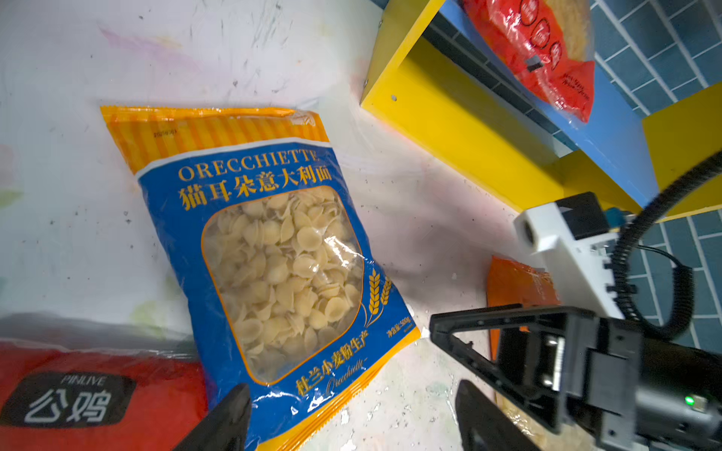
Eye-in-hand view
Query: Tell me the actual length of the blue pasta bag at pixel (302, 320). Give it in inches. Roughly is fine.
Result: 10 in
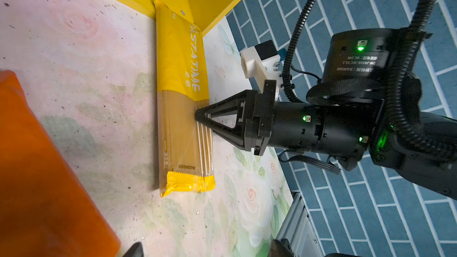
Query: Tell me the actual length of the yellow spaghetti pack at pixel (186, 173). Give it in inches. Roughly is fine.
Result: 10 in
